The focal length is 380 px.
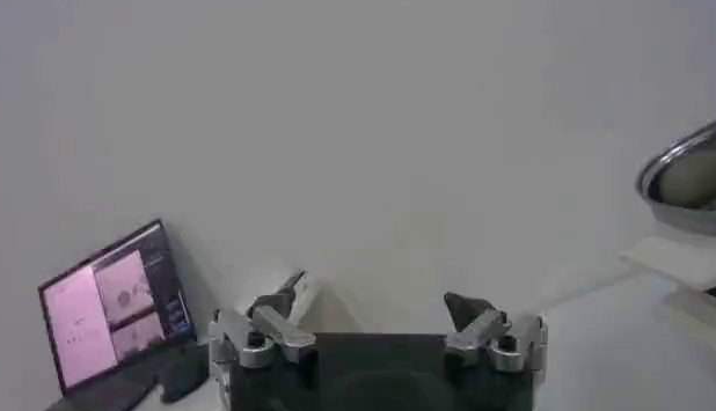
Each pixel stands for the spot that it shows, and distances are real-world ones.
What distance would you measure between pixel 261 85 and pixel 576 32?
497 mm

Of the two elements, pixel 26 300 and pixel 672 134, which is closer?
pixel 672 134

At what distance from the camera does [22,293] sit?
0.877 metres

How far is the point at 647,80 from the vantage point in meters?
0.540

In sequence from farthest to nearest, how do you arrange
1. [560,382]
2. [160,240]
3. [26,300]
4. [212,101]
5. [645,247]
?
[26,300], [160,240], [212,101], [560,382], [645,247]

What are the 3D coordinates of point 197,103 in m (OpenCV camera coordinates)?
(-0.295, -0.187, 0.694)

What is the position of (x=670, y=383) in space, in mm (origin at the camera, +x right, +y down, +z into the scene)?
(334, 191, 413)

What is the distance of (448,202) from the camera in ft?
2.102

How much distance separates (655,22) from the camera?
1.706ft

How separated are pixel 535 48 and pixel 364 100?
0.877 ft

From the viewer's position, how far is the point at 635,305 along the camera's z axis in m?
0.543

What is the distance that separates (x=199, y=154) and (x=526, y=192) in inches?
22.90

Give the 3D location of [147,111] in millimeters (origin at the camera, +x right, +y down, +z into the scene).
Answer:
(-401, -179, 718)

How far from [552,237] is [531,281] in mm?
82

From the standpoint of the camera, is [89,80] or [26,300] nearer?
[89,80]

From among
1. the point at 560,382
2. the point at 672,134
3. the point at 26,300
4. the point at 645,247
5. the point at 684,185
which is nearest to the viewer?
the point at 645,247

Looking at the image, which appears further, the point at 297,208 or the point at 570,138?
the point at 297,208

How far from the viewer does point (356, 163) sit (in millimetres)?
658

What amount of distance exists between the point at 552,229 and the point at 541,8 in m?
0.334

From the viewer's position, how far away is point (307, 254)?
2.334 ft

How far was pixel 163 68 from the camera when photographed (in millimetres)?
693

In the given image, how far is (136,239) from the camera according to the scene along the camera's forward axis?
2.501ft

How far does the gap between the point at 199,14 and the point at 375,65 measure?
32.7cm
